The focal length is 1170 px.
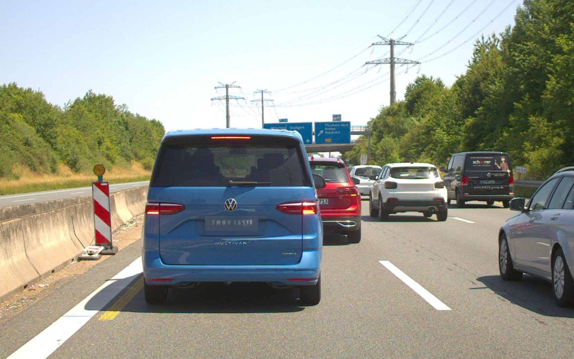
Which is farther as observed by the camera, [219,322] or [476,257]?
[476,257]

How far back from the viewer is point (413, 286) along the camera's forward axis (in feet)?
46.7

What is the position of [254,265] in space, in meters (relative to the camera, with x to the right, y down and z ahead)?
(-0.33, 0.85, 11.65)

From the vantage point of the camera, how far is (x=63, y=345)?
31.4 ft

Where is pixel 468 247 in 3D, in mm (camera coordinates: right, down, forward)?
(3273, 1212, 21134)

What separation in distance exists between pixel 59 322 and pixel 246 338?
1.94 metres

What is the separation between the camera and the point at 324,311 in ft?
39.6

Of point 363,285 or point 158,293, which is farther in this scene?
point 363,285

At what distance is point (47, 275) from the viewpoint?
14.8 m

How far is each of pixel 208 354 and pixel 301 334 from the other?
117 cm

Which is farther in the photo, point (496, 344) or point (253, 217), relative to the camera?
point (253, 217)

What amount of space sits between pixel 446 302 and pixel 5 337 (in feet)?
16.1

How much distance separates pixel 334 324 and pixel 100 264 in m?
6.90

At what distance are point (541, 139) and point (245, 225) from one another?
58.4 m

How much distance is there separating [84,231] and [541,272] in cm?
869

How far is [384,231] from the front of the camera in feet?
83.5

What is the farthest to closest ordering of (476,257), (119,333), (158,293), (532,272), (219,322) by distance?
(476,257) > (532,272) > (158,293) > (219,322) > (119,333)

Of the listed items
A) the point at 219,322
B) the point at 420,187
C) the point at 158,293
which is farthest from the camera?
the point at 420,187

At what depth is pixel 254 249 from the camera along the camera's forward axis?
1166 cm

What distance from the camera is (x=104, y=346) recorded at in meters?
9.54

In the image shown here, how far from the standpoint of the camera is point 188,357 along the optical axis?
9.12 m

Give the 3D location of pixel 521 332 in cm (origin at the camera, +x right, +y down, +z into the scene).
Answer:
(211, 136, 1047)

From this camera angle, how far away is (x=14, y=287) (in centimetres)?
1291
